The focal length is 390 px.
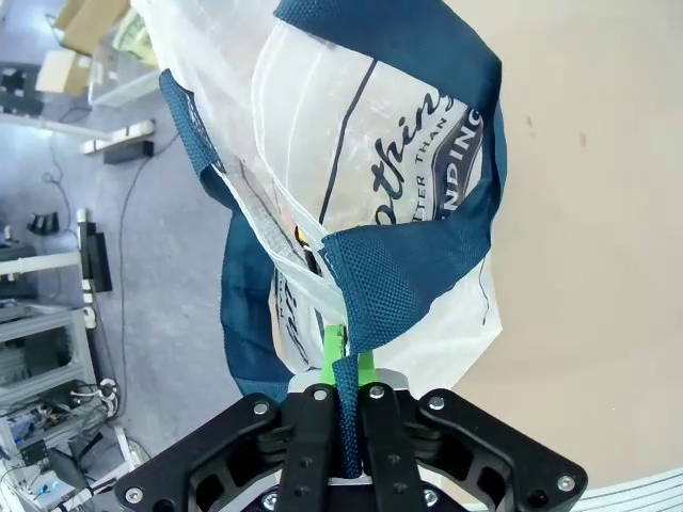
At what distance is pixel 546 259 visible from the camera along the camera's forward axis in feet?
1.100

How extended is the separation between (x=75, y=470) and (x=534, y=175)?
2.452 metres

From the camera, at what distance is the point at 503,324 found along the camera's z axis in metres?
0.352

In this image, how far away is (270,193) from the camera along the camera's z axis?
0.439 feet

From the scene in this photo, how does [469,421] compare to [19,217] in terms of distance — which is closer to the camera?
[469,421]

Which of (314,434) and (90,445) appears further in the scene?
(90,445)

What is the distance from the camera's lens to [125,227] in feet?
5.204

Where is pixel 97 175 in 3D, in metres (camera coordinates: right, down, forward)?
(-1.209, -0.426, 1.630)

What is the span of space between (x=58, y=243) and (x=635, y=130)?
94.98 inches

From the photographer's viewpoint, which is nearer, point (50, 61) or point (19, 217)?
point (50, 61)

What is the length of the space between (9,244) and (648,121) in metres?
2.980

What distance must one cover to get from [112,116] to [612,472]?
213.5cm

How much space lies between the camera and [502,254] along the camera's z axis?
34.8 cm

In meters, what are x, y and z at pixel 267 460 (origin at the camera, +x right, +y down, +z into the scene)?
(-0.021, 0.058, 0.101)

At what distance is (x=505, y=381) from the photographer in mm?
356

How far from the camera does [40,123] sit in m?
1.189

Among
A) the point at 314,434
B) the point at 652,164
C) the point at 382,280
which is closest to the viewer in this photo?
the point at 314,434

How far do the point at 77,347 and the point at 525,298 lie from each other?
195.7cm

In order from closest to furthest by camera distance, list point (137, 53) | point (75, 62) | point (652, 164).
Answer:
point (652, 164) → point (137, 53) → point (75, 62)

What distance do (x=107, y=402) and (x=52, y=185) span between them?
126.3cm

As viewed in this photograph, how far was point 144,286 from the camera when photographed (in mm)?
1571

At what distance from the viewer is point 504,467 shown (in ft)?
0.260

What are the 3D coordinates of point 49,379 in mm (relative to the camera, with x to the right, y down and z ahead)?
(-1374, 558, 1397)
